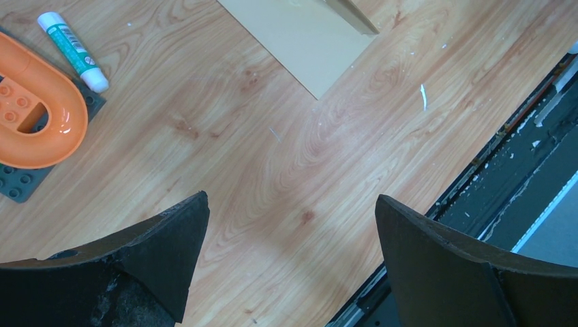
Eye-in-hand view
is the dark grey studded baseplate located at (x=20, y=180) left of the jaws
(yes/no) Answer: Yes
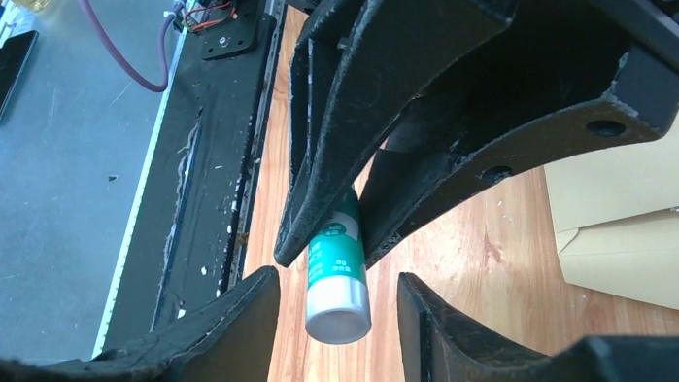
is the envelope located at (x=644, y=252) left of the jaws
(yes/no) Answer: No
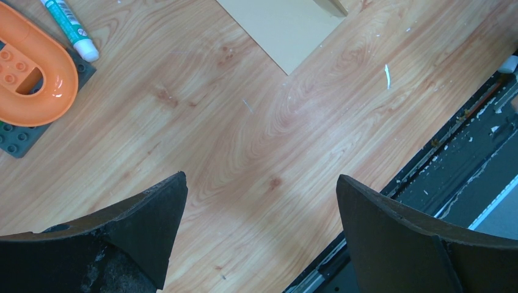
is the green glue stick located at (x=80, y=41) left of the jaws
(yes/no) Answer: Yes
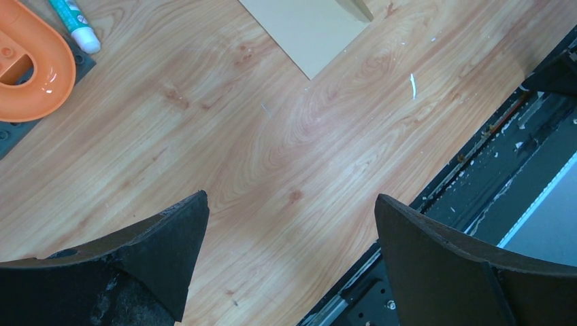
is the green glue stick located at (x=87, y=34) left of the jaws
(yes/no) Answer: Yes
